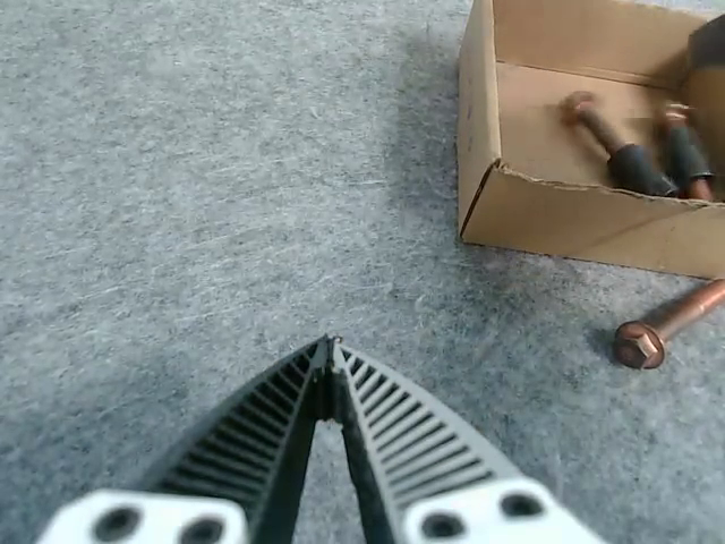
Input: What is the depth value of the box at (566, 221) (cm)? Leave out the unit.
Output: 21.9
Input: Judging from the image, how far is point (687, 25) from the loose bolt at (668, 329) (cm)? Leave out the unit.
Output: 19.4
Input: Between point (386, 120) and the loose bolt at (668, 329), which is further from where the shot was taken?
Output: point (386, 120)
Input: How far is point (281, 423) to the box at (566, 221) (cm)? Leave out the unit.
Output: 16.5
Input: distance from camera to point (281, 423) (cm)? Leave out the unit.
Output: 10.2
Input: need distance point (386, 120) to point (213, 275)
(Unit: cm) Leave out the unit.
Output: 13.5
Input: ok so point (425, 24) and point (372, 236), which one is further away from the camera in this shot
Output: point (425, 24)
